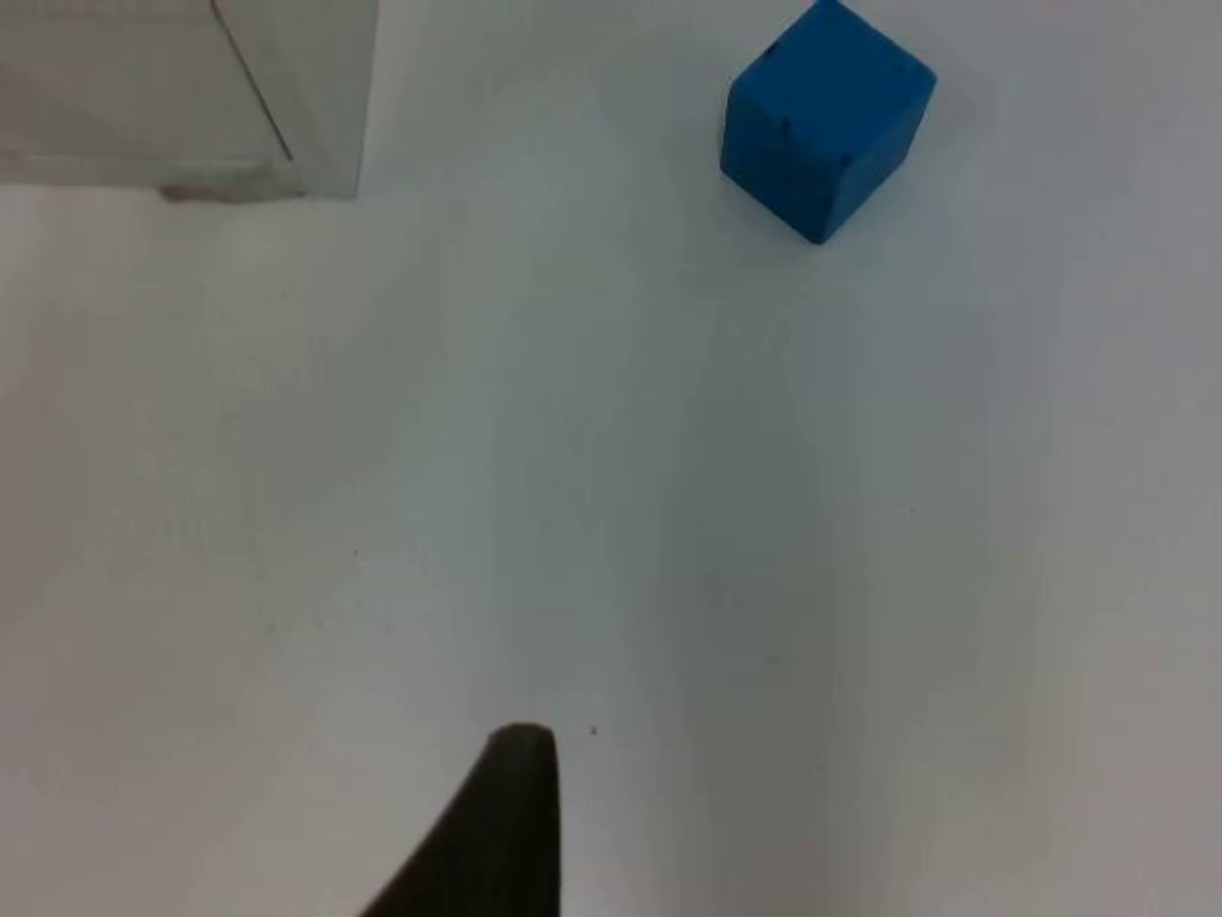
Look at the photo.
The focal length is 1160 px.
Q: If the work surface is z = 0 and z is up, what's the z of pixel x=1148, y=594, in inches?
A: Its height is 0.0 inches.
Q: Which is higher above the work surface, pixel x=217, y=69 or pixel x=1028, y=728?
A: It's pixel x=217, y=69.
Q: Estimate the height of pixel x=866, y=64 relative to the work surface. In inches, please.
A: It's 2.0 inches up.
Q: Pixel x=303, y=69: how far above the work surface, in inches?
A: It's 2.8 inches up.
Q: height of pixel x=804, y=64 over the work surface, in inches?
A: Its height is 2.0 inches.
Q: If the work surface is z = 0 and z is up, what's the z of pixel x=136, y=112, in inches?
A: Its height is 2.0 inches.
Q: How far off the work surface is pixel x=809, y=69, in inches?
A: Its height is 2.0 inches.
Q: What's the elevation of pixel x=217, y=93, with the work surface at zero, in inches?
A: Its height is 2.5 inches.
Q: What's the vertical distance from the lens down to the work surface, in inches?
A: It's 15.1 inches up.
